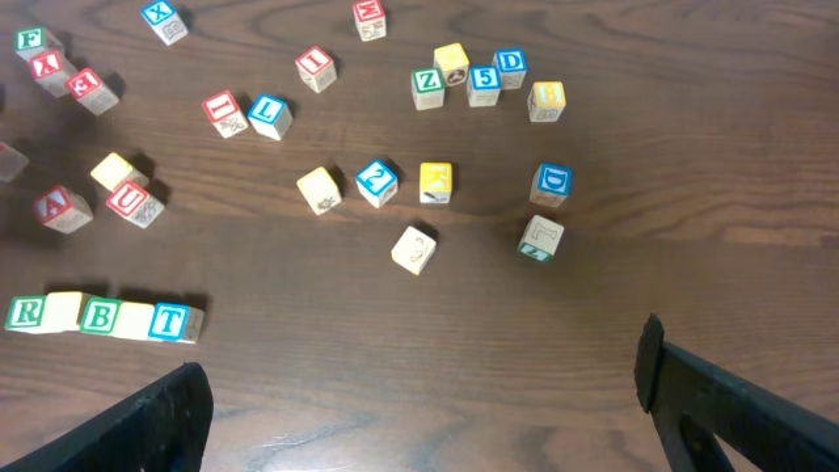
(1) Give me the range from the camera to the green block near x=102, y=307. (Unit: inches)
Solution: 14.5
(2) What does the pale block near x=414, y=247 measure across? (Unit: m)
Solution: 0.032
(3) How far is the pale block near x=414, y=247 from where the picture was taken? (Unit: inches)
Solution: 15.3
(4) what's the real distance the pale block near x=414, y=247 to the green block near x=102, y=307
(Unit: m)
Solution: 0.279
